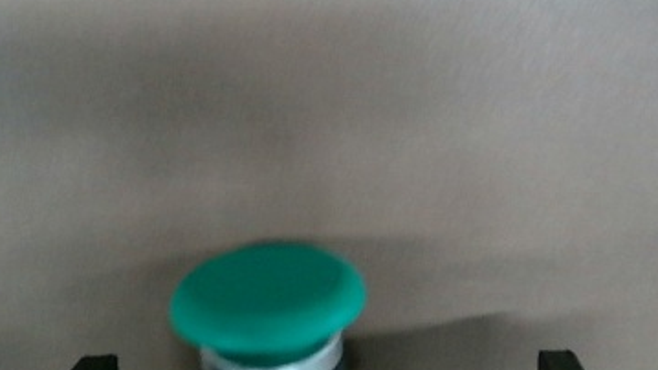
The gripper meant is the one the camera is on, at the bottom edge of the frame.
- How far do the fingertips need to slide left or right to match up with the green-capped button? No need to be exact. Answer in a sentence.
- That's 1 centimeter to the left.
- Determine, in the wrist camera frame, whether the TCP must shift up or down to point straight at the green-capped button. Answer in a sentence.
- Move up in the image.
